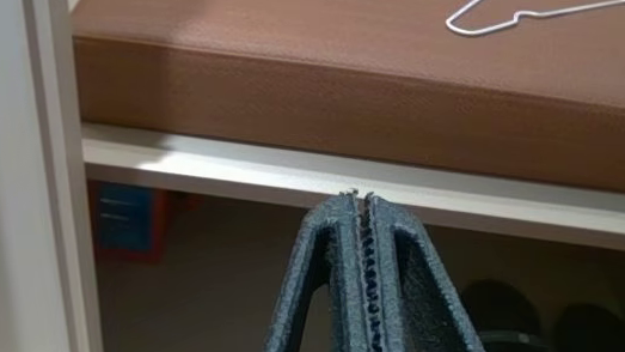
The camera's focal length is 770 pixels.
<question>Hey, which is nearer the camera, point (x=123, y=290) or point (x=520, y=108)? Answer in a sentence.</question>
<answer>That's point (x=520, y=108).</answer>
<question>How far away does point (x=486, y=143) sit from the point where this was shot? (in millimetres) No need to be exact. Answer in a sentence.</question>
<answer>It's roughly 683 millimetres from the lens.</answer>
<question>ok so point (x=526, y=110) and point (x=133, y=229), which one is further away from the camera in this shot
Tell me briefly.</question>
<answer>Probably point (x=133, y=229).</answer>
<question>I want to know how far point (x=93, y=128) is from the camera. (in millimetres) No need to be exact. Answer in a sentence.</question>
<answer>The depth is 693 millimetres.</answer>
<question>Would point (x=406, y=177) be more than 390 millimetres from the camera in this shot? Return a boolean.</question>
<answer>true</answer>
